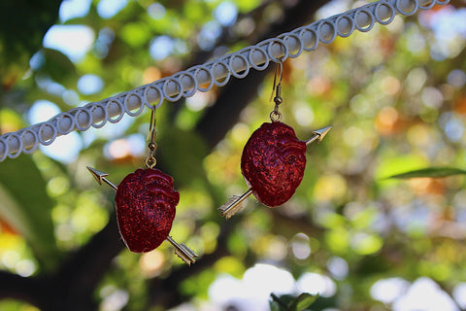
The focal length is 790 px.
Physically, the gold ear wire hook at 152,141 is about 1.9 cm in length.
Going straight from the earring at 273,158 to the gold ear wire hook at 152,141 covers 3.7 cm.
The true length of the earring at 273,158, not its pixel size, is 5.0 cm.
